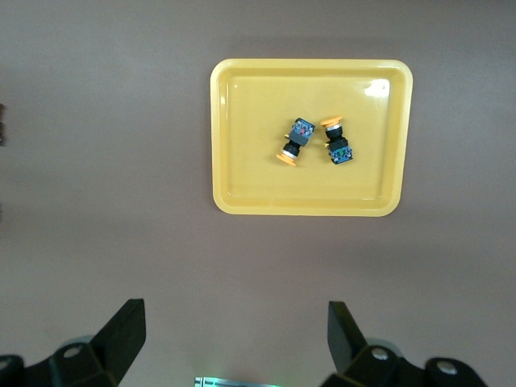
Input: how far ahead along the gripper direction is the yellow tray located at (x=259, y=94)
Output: 408 millimeters
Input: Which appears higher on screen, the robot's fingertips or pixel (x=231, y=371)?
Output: the robot's fingertips
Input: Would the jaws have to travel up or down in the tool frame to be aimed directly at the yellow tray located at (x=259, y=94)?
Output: up
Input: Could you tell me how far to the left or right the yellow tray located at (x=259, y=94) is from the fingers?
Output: 13 millimeters right
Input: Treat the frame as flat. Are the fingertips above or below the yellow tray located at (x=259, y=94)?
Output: below
